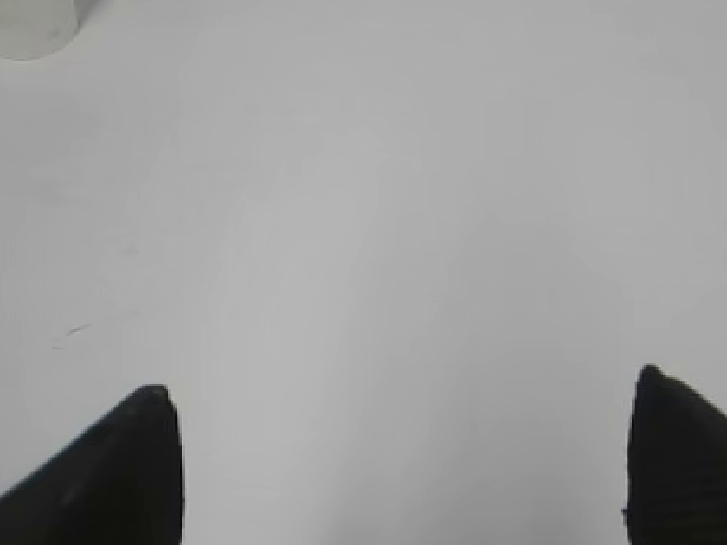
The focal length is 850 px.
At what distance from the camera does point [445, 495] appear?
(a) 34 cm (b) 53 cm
(a) 34 cm
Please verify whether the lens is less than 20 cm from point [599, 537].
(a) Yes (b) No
(b) No
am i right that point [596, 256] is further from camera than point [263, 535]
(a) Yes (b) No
(a) Yes
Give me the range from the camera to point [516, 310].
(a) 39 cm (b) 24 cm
(a) 39 cm
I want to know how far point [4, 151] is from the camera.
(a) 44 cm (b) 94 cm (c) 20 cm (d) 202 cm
(a) 44 cm
